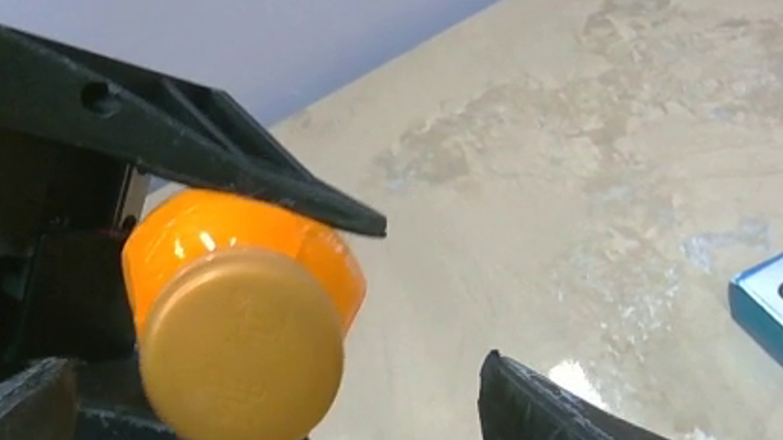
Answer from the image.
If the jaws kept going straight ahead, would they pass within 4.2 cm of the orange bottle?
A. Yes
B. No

A

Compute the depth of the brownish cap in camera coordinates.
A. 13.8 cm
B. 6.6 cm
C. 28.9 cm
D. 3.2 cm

A

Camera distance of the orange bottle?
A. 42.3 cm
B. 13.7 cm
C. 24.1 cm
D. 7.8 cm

B

